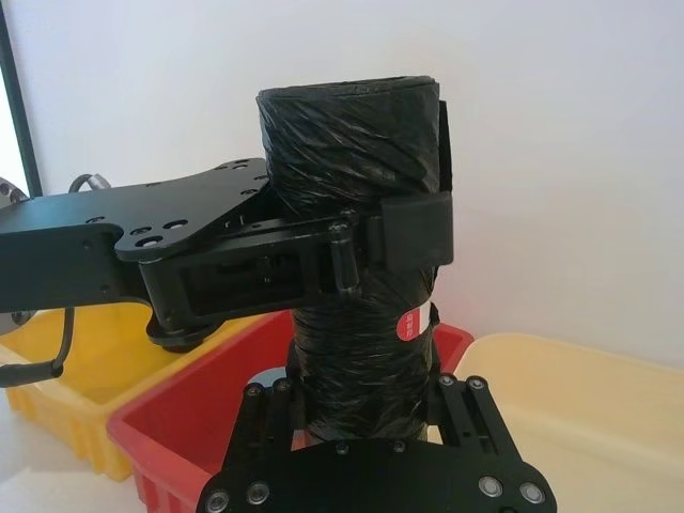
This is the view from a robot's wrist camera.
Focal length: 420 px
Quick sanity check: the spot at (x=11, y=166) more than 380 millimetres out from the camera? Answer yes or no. yes
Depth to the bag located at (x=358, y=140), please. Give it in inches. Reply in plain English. The camera sees the bag located at (x=358, y=140) at a depth of 4 inches.
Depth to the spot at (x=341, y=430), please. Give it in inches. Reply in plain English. The spot at (x=341, y=430) sits 6 inches from the camera.
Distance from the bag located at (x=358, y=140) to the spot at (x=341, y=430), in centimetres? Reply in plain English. Between the spot at (x=341, y=430) and the bag located at (x=358, y=140), the distance is 10 centimetres.
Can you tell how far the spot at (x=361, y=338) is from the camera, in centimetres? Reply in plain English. The spot at (x=361, y=338) lies at roughly 13 centimetres from the camera.
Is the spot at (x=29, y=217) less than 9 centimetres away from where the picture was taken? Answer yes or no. no
